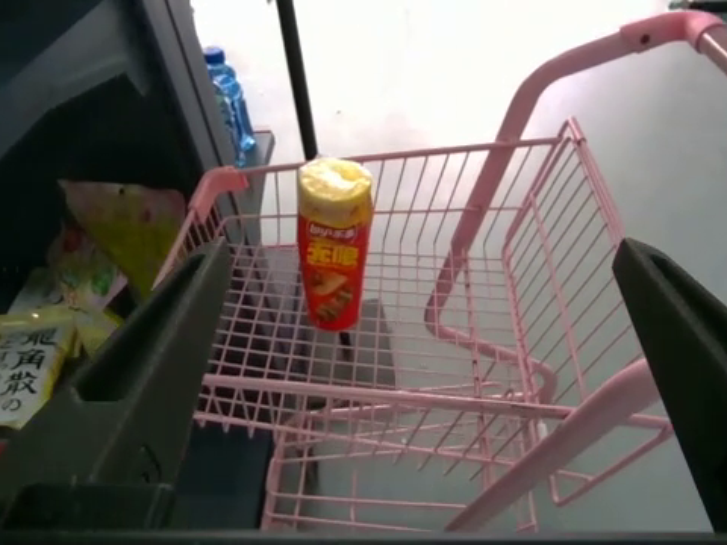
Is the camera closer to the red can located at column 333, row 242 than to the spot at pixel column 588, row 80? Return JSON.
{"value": true}
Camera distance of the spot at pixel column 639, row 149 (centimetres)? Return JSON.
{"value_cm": 172.5}
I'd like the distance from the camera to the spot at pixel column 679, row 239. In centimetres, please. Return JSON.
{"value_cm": 144.8}
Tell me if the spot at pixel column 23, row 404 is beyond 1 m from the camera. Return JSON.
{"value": false}
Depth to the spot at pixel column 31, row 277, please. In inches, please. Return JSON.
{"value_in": 28.3}
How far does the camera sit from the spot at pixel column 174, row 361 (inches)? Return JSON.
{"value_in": 3.6}
